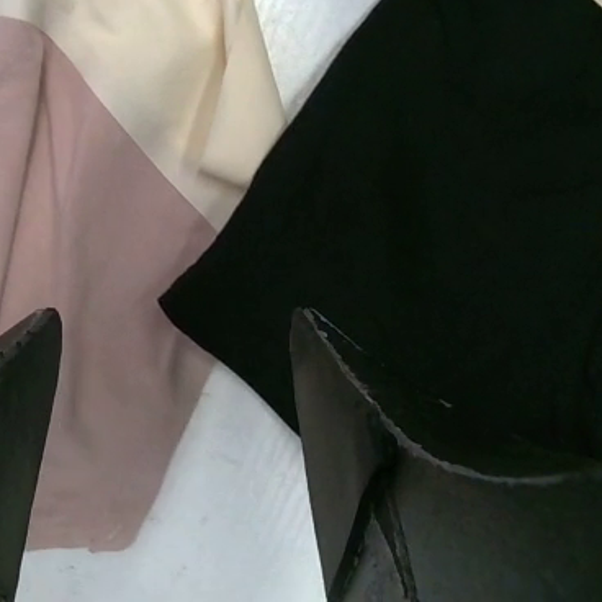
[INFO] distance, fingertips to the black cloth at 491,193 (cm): 12.6
